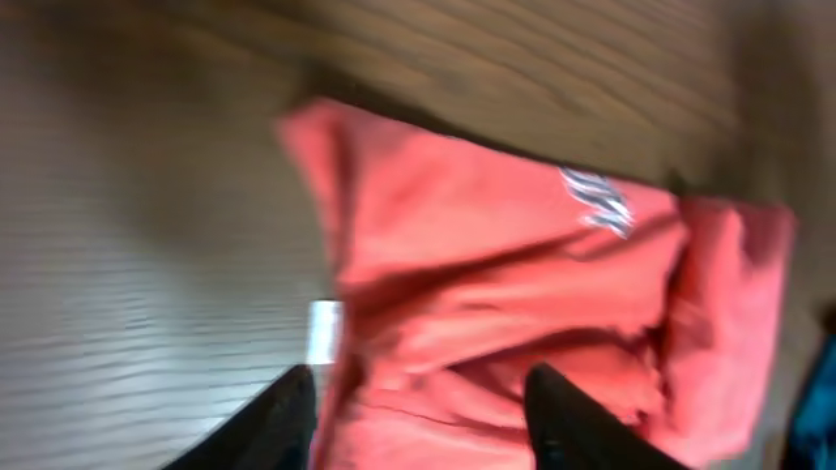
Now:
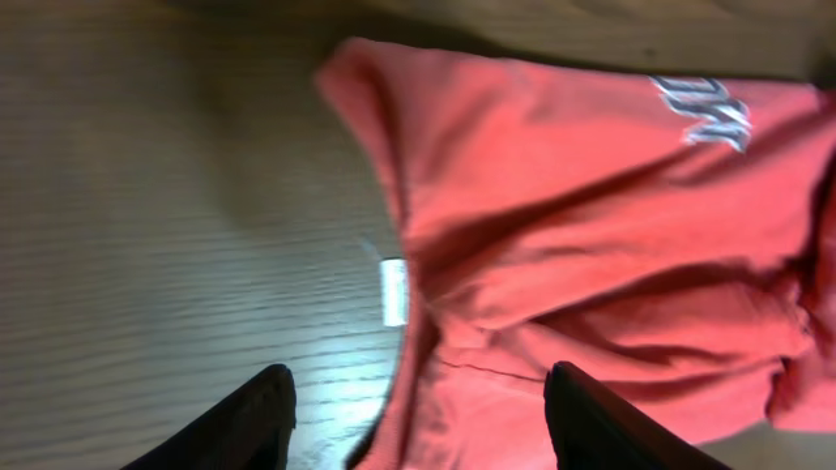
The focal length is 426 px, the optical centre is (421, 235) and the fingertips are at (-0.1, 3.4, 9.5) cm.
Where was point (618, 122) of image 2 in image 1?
[532, 201]
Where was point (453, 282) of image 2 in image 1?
[382, 327]
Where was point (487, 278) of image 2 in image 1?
[413, 326]
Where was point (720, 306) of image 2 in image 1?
[597, 363]
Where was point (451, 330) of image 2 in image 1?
[375, 372]
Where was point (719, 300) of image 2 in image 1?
[597, 359]
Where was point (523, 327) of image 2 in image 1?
[438, 373]
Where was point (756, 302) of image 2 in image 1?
[624, 362]
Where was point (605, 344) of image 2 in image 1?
[505, 392]
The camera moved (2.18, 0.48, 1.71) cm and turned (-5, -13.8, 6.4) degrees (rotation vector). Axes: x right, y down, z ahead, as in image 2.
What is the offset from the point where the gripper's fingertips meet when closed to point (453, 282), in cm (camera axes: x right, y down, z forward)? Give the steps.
Same point in image 1: (382, 327)
Lens distortion: small
With the camera's turn undone = (382, 327) rotated by (5, 13.8, -6.4) degrees = (493, 287)
Shift in x = 493 - 453 = 40 px
Pixels from centre = 493 - 421 = 72 px
Depth = (focal length * move right - pixels from centre * move ahead) / shift = (426 * 2.18 - 72 * 1.71) / 40 = (928.68 - 123.12) / 40 = 805.56 / 40 = 20.1 cm
Right of the camera = (x - centre x) * depth / focal length = (453 - 421) * 20.1 / 426 = 1.5 cm
Down from the camera = (y - centre y) * depth / focal length = (282 - 235) * 20.1 / 426 = 2.2 cm
From the fingertips = (right, down, depth) - fingertips = (1.5, 2.2, 20.1) - (-0.1, 3.4, 9.5) = (1.6, -1.2, 10.6) cm
Between the fingers? no
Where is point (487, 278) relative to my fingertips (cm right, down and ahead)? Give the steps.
Same point in image 1: (413, 326)
Lens distortion: small
With the camera's turn undone = (413, 326) rotated by (5, 13.8, -6.4) degrees = (525, 284)
Shift in x = 525 - 487 = 38 px
Pixels from centre = 525 - 421 = 104 px
Depth = (focal length * move right - pixels from centre * move ahead) / shift = (426 * 2.18 - 104 * 1.71) / 38 = (928.68 - 177.84) / 38 = 750.84 / 38 = 19.8 cm
Right of the camera = (x - centre x) * depth / focal length = (487 - 421) * 19.8 / 426 = 3.1 cm
Down from the camera = (y - centre y) * depth / focal length = (278 - 235) * 19.8 / 426 = 2.0 cm
From the fingertips = (right, down, depth) - fingertips = (3.1, 2.0, 19.8) - (-0.1, 3.4, 9.5) = (3.2, -1.4, 10.3) cm
Between the fingers? no
